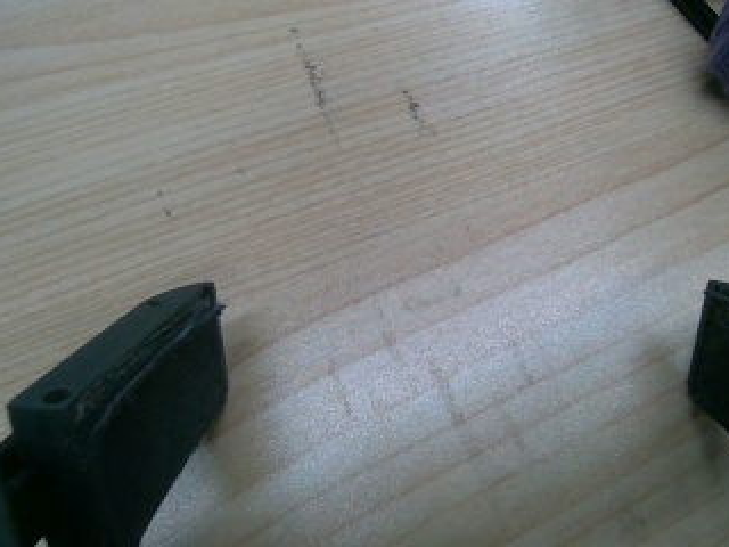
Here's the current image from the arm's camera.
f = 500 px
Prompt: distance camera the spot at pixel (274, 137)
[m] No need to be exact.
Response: 0.13m

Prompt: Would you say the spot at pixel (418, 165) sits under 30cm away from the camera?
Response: yes

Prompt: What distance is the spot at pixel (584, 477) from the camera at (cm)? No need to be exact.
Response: 9cm

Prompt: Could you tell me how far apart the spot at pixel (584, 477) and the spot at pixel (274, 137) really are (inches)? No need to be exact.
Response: 4in

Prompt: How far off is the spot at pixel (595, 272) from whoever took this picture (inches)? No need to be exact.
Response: 4in

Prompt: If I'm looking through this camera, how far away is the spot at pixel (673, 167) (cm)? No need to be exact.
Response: 12cm

